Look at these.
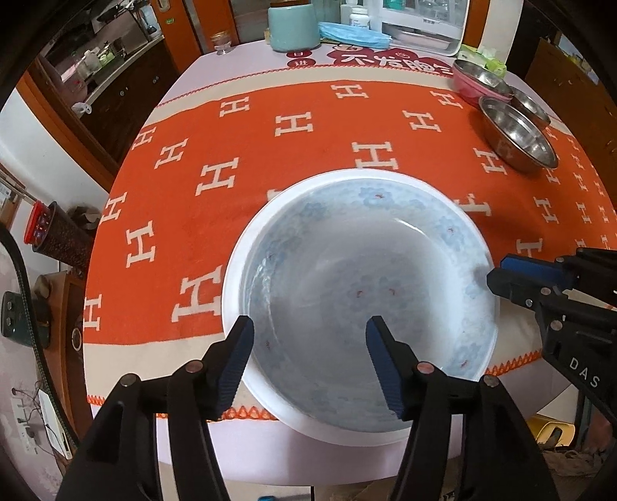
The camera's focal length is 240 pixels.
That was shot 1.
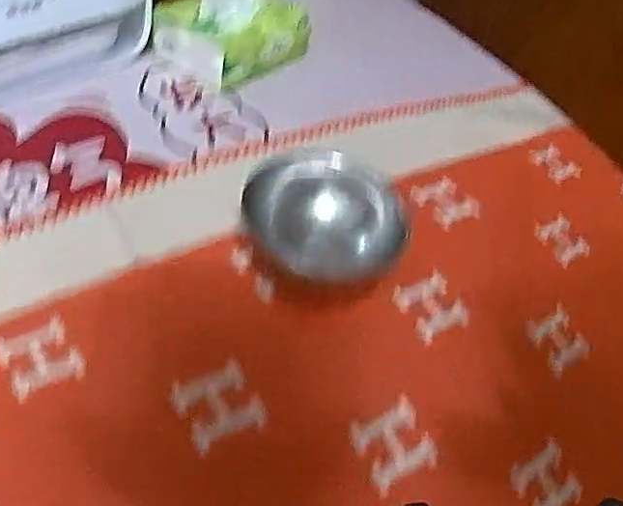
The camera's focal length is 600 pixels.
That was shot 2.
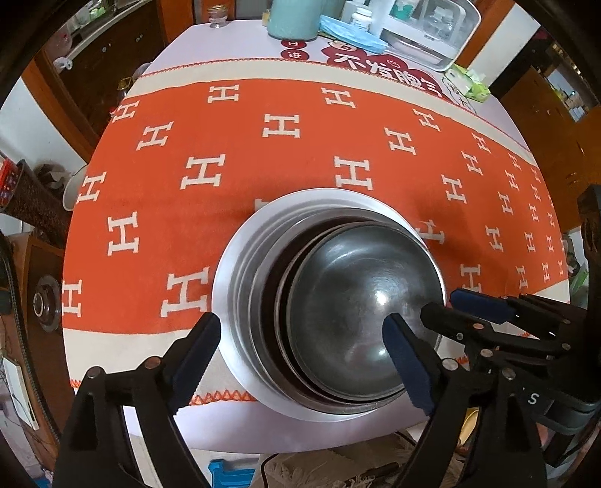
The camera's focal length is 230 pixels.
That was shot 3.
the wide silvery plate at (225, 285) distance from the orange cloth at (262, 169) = 0.133 m
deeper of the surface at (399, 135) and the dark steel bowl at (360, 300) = The surface at (399, 135)
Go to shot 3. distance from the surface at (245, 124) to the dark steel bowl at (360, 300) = 0.250 m
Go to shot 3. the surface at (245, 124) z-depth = 0.255 m
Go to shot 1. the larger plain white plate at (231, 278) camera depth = 0.171 m
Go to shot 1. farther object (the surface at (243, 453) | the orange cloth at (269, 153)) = The orange cloth at (269, 153)
